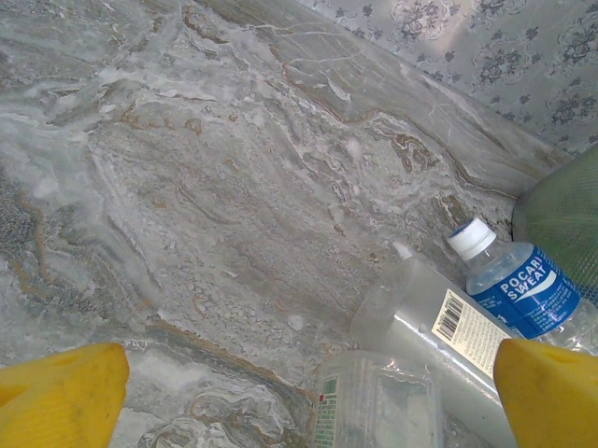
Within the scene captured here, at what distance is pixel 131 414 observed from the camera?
18.7 cm

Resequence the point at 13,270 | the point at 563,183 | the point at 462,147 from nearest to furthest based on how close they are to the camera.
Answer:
the point at 13,270 < the point at 563,183 < the point at 462,147

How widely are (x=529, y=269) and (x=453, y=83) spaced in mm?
311

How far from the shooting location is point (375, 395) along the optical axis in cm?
18.0

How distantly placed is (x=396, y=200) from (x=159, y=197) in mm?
195

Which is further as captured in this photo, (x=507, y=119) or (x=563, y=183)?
(x=507, y=119)

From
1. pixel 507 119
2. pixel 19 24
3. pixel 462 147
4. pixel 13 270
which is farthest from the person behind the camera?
pixel 507 119

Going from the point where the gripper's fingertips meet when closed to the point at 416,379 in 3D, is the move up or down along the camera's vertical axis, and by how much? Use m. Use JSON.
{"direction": "down", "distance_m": 0.046}

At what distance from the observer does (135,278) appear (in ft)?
0.716

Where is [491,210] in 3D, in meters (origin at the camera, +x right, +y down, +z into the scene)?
(0.188, -0.014, 0.364)

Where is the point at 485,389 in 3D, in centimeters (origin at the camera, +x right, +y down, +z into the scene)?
(10.2, 9.3, 20.4)

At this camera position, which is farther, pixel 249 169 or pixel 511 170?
pixel 511 170

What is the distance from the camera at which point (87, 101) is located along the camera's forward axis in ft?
0.853

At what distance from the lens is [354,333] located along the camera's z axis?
24.4 centimetres

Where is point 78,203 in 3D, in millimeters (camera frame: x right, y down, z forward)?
(-140, -13, 226)

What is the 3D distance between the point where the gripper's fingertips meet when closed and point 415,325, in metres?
0.131

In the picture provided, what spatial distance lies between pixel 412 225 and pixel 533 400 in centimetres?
24.6

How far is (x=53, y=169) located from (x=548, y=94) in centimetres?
53.4

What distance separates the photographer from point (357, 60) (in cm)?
40.0

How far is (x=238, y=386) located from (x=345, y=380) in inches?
2.57

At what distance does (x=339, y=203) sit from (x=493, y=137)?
24.6cm

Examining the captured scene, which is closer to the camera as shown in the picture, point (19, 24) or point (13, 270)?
point (13, 270)

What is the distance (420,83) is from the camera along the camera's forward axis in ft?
1.390

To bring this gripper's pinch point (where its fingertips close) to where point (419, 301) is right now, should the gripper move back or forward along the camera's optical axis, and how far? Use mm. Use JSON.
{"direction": "forward", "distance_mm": 121}

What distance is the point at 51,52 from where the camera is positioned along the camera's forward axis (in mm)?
268

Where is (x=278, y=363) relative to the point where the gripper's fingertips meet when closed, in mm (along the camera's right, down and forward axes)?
(-16, 51, 132)

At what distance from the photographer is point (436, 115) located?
0.406m
